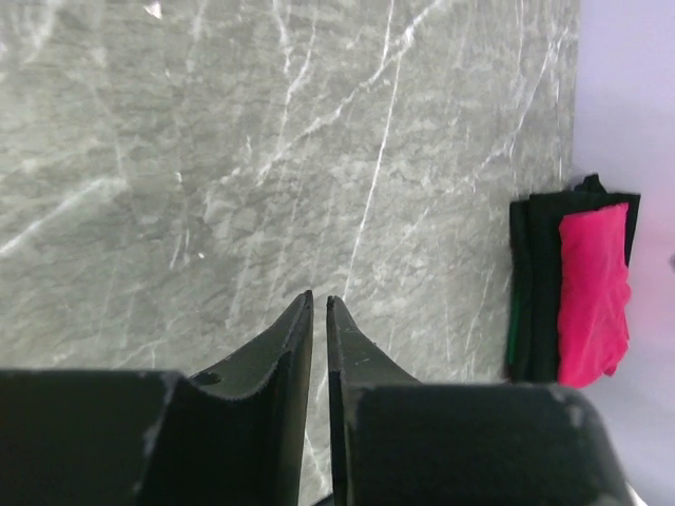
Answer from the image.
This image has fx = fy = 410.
**Could you work out the distance between the point at x=158, y=101 and the point at x=273, y=435?
(A) 452mm
(B) 256mm**
B

**Is the point at x=578, y=16 in excess of 340mm from the lens?
(A) No
(B) Yes**
B

**Is it the case that the point at x=32, y=198 lies farther from the camera than the point at x=327, y=81?
(A) No
(B) Yes**
A

**Can you tell me whether the point at x=158, y=101 or the point at x=273, y=435 is closer to the camera?
(A) the point at x=158, y=101
(B) the point at x=273, y=435**
B

**Please report the distance between the lens and the point at x=301, y=211.
(A) 512mm
(B) 340mm**
B

**How far is the point at x=32, y=198 to the point at x=578, y=16?
(A) 706mm
(B) 345mm
(C) 1449mm**
A

**please estimate depth for the point at x=249, y=280
(A) 67mm
(B) 319mm
(C) 147mm
(D) 696mm**
B

**What is the direct line distance between the point at x=327, y=81 and the point at x=301, y=211?
(A) 161mm
(B) 110mm**
B

